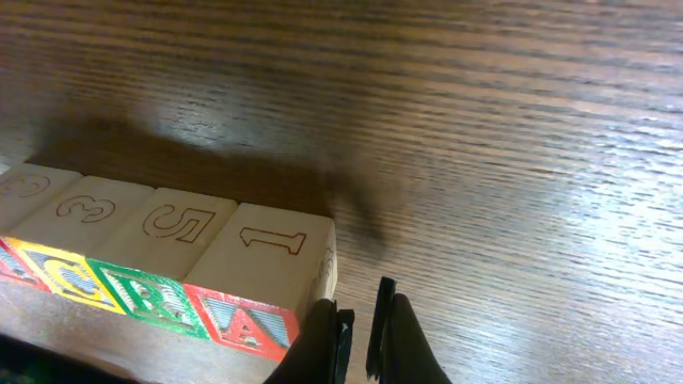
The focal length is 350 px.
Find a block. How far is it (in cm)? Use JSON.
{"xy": [264, 271], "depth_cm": 8.4}
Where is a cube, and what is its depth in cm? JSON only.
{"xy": [56, 238], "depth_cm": 9.5}
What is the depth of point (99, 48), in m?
0.084
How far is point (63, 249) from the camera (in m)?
0.093
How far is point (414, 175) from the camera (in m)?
0.082
